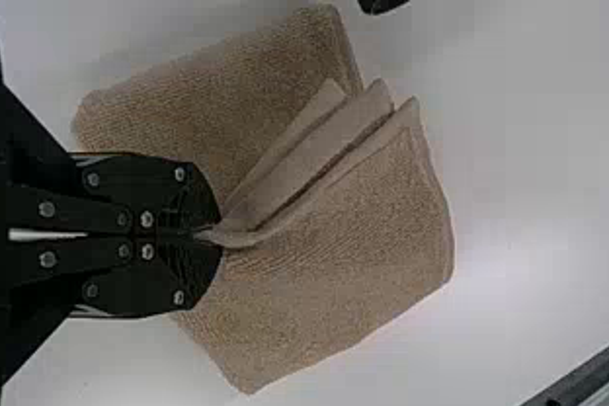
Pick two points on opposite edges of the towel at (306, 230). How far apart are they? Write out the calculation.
Physical span ≈ 22.7 cm
Edges: (208, 47), (363, 336)
Span in the image = sqrt((363 - 208)^2 + (336 - 47)^2) = 328 px
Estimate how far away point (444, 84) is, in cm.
33.1
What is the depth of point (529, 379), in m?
0.456
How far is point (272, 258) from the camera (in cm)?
27.0
